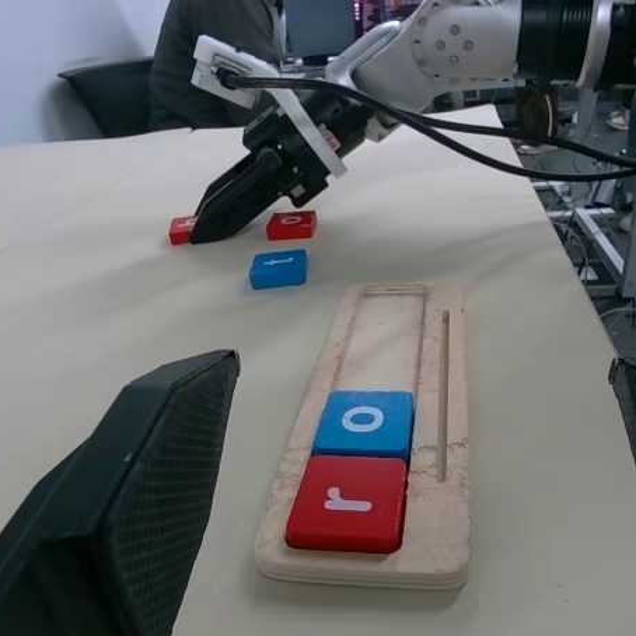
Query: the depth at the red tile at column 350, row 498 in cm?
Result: 15.2 centimeters
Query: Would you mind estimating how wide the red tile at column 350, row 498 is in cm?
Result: 3.0 centimeters
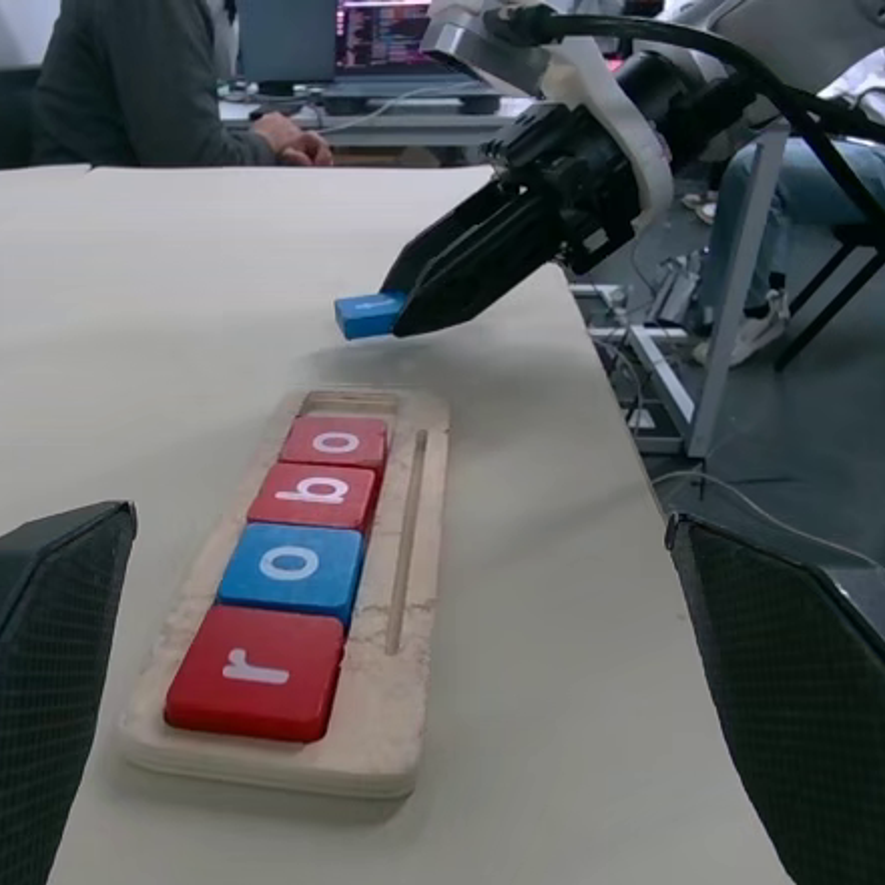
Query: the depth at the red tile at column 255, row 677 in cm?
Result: 15.2 centimeters
